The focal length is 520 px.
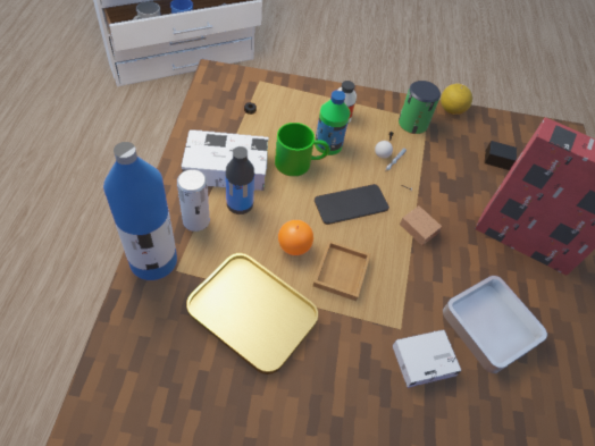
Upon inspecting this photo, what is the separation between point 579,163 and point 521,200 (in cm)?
13.9

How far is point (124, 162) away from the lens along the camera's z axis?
0.73 metres

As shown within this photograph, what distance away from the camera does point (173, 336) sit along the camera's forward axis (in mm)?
910

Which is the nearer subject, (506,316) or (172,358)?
(172,358)

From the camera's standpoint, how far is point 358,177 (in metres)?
1.15

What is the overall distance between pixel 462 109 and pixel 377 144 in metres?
0.26

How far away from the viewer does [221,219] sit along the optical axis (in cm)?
105.3

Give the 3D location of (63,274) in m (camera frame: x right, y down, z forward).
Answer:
(-0.787, 0.171, 1.757)

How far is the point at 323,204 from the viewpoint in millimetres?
1087

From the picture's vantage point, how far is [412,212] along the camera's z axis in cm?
107.3

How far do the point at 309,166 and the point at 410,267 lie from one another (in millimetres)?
312

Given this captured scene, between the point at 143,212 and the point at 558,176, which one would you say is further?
the point at 558,176

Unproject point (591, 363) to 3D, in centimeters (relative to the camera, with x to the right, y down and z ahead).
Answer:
(53.9, 25.9, 95.2)

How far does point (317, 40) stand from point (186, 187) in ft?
6.27

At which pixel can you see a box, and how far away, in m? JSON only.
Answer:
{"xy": [420, 225], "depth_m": 1.057}

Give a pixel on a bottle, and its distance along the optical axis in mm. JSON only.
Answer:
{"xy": [240, 182], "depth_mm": 975}

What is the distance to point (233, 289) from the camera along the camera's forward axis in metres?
0.96

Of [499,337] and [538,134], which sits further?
[499,337]

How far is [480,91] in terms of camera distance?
8.188ft
